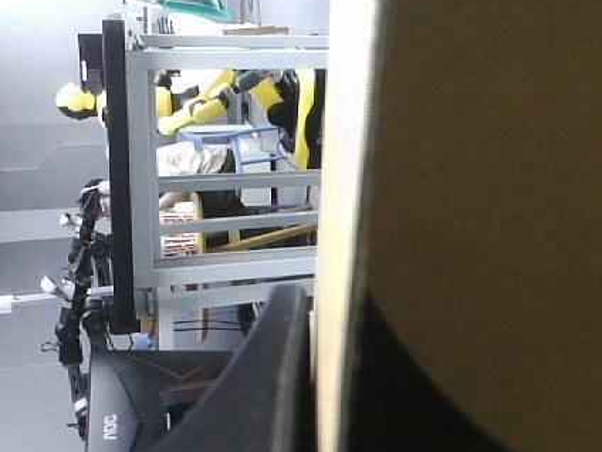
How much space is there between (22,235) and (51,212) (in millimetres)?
254

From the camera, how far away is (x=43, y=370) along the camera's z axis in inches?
146.71

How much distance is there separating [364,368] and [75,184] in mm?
5270

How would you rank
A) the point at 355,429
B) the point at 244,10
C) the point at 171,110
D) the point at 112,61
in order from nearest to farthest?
the point at 355,429
the point at 112,61
the point at 171,110
the point at 244,10

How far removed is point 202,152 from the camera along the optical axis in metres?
3.52

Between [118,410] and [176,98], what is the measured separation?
2.08m

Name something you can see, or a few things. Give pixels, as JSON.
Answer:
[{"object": "board", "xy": [572, 127]}]

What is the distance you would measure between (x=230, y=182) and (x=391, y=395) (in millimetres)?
2769

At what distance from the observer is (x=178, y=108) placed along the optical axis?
3370mm

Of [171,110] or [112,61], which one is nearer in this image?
[112,61]

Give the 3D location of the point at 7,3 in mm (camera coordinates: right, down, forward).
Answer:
(-1947, -1478, 4602)

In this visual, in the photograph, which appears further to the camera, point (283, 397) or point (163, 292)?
point (163, 292)

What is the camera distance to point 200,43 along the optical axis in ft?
5.93

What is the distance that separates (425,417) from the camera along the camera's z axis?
79 mm

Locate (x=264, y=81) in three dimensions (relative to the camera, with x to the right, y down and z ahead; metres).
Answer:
(-0.173, -0.684, 3.284)

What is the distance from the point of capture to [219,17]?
10.774 ft

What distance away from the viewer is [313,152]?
3.21m

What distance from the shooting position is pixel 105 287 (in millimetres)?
2049
